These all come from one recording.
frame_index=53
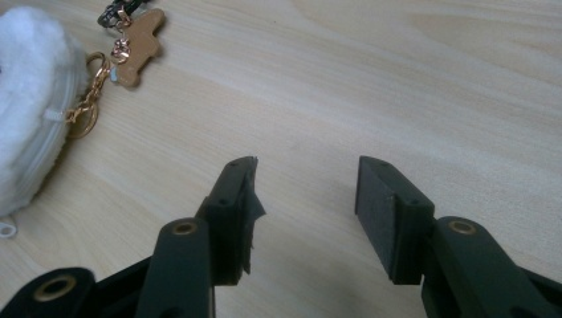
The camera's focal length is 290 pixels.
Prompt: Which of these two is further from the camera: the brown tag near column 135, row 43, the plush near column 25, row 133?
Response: The brown tag

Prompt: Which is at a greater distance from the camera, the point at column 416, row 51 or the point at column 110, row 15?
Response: The point at column 110, row 15

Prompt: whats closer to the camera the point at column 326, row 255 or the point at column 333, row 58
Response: The point at column 326, row 255

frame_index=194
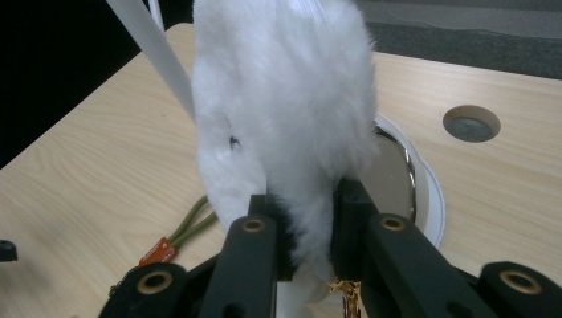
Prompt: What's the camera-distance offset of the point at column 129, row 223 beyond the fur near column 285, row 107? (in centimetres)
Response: 24.2 centimetres

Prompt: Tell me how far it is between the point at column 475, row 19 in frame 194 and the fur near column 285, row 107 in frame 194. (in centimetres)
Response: 167.4 centimetres

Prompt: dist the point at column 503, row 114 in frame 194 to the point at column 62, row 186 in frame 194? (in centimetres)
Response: 52.3 centimetres

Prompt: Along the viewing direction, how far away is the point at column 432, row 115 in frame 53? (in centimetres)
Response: 13.0 centimetres

